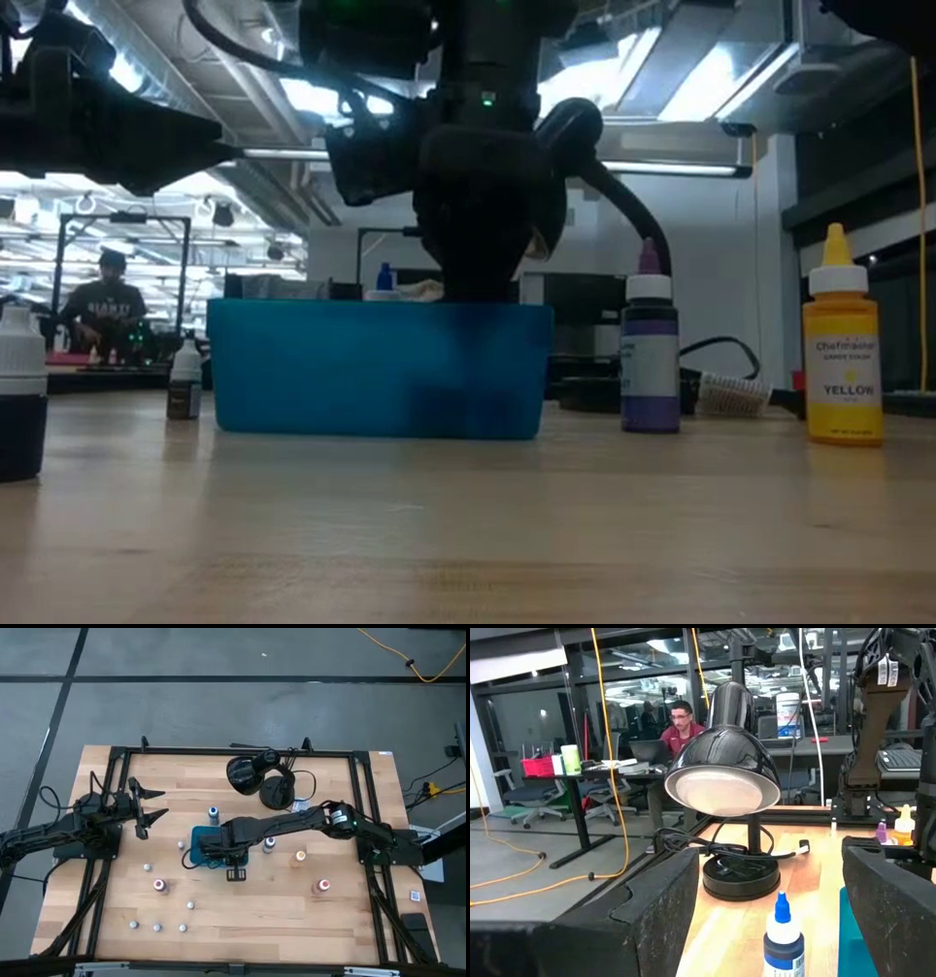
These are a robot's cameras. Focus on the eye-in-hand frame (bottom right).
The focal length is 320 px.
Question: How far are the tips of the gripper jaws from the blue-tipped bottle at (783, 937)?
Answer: 17.3 cm

